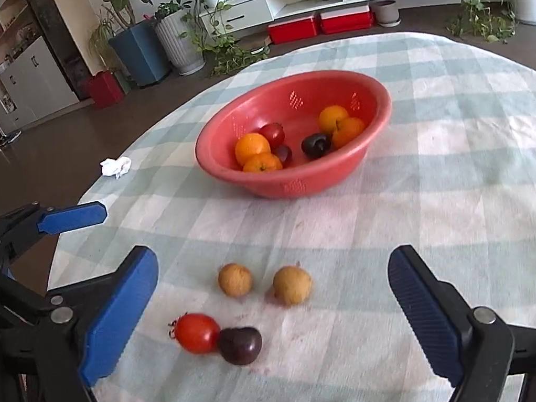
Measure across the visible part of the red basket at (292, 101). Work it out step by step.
True size ≈ 17.5 cm
Edge pixels: (203, 169), (391, 104)
Apparent size = √((391 - 203)² + (169 - 104)²) = 199 px
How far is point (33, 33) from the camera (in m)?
2.740
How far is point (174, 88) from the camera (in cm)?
231.3
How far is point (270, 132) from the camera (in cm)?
36.2
